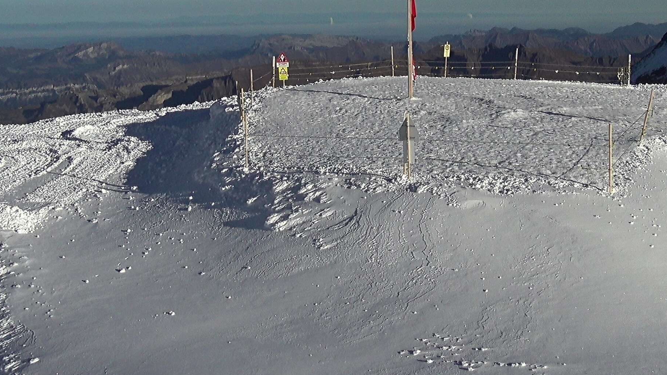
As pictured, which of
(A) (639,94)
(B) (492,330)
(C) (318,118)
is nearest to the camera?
(B) (492,330)

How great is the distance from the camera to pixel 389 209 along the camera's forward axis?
44.3 ft

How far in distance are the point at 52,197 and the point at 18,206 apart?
2.84ft

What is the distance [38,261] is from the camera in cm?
1467

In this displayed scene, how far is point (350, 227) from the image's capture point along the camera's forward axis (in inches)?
521

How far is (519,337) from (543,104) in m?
14.4

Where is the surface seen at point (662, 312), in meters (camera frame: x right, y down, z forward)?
(5.06, 1.91, 10.21)

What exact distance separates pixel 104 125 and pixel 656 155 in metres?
18.5

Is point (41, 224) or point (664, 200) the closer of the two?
point (664, 200)

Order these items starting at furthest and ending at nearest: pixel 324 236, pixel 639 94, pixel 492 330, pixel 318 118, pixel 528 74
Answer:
pixel 528 74 > pixel 639 94 > pixel 318 118 > pixel 324 236 > pixel 492 330

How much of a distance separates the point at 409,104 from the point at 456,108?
1590 millimetres

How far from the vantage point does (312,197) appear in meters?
14.4

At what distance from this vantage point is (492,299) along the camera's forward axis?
10.8m

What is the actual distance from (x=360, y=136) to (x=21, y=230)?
831 centimetres

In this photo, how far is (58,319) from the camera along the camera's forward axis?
11896 mm

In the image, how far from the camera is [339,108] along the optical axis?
22.5 metres

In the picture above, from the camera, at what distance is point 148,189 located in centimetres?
1847

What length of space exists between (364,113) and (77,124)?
11.2 meters

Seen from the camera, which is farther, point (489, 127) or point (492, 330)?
point (489, 127)

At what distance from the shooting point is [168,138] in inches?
888

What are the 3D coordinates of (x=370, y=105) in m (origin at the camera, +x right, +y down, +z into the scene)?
(1.30, -2.75, 22.65)

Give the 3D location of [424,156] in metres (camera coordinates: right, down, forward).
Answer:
(2.24, -0.78, 16.48)
